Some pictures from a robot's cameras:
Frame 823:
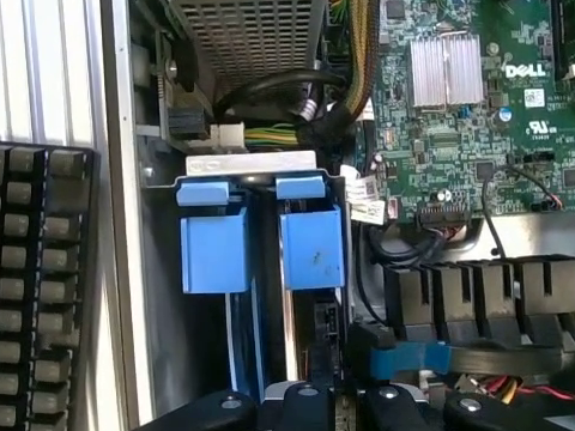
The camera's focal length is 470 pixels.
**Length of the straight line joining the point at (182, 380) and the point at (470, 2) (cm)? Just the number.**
28.2

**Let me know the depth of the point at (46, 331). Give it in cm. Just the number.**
28.8

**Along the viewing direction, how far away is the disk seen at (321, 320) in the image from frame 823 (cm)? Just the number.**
17.0

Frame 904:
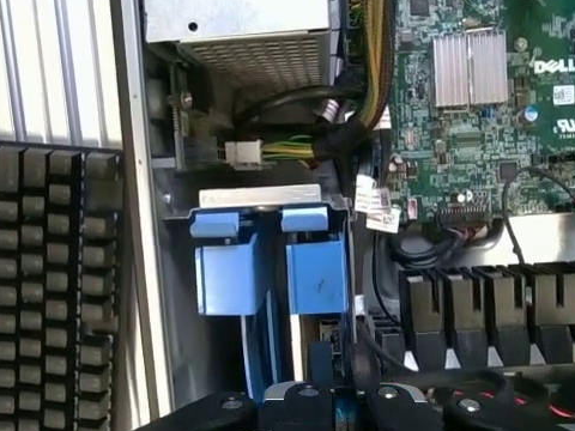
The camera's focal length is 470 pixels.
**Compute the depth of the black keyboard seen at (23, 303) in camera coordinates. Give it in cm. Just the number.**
32.5

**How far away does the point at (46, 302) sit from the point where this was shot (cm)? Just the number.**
32.2

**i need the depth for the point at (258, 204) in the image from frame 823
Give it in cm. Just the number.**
18.7

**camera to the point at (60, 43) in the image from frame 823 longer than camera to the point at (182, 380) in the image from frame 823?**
Yes.

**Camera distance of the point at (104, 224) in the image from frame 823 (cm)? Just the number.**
32.4

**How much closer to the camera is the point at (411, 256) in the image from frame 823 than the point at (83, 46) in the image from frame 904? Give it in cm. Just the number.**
4.7

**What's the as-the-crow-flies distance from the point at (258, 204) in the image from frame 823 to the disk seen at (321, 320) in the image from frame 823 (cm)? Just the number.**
5.1

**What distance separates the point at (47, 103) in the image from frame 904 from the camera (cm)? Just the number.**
34.2

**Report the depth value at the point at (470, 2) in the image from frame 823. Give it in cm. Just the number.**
29.9

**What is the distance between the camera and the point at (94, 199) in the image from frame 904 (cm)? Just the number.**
31.8

